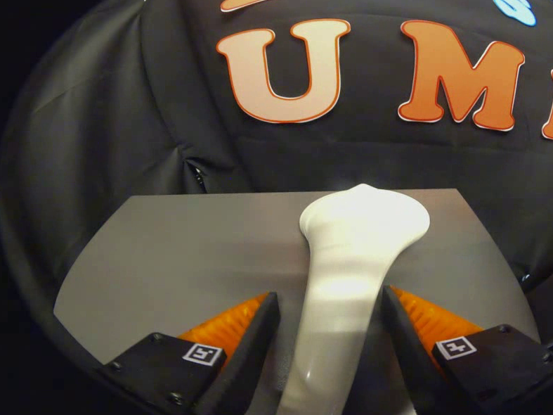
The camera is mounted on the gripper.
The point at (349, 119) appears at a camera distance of 20.7 in.
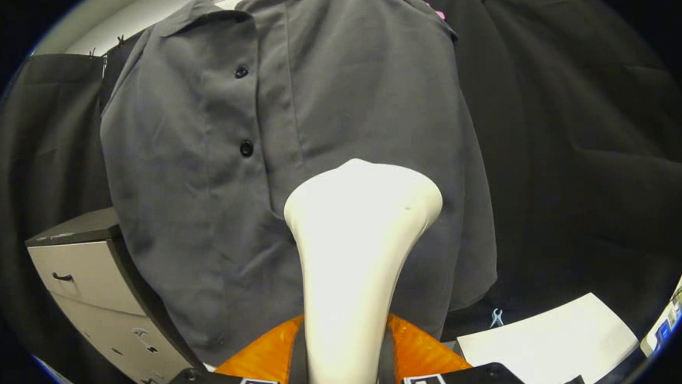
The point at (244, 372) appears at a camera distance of 2.6 in.
